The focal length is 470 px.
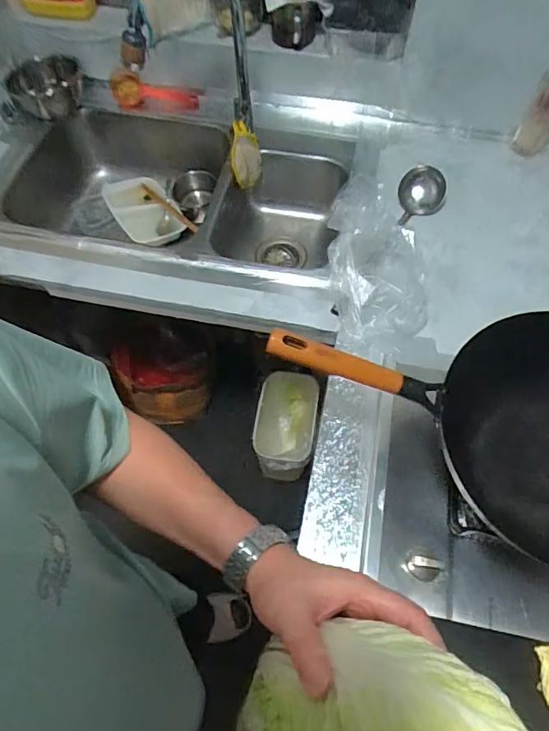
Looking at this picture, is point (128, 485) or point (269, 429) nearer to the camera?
point (128, 485)

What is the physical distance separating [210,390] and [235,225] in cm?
54.2

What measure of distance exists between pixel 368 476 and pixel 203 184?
846mm

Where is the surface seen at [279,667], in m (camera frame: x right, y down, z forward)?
(0.004, 0.200, 0.314)

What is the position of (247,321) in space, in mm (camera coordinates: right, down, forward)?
(-47, -78, 839)

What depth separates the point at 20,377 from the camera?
1.032 ft

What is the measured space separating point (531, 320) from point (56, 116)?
3.538ft

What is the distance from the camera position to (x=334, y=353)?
55.0 cm

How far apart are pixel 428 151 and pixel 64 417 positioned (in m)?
0.996

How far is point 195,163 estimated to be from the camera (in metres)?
1.175

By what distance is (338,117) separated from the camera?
1.042m

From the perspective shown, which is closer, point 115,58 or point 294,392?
point 115,58

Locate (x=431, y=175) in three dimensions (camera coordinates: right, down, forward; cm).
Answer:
(29.5, -35.9, 89.3)

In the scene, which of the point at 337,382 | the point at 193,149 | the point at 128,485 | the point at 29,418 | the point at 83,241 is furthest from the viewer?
the point at 193,149

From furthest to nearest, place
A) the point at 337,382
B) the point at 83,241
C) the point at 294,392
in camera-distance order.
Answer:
the point at 294,392, the point at 83,241, the point at 337,382

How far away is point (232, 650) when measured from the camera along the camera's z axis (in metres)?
1.247

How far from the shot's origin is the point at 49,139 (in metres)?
1.099

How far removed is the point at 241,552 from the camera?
0.375 metres

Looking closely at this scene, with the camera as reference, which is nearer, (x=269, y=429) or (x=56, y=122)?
(x=56, y=122)

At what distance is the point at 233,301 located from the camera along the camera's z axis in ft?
2.776

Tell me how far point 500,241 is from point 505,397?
388mm

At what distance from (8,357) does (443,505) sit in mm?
565

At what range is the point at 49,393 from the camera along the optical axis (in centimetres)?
33.7
